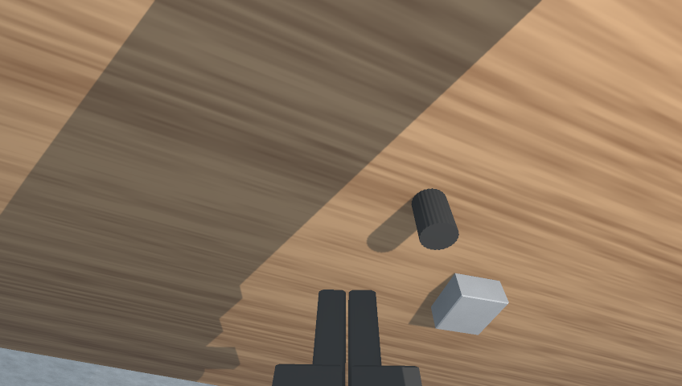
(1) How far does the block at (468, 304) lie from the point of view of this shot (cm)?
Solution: 24.5 cm
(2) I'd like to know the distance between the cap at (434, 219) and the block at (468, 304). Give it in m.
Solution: 0.100 m
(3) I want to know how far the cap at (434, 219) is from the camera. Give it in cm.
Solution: 18.5 cm
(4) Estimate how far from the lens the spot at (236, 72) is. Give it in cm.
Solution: 16.4 cm
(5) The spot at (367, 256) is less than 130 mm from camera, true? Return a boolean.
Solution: False
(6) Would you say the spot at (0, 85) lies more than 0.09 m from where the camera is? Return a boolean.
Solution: True
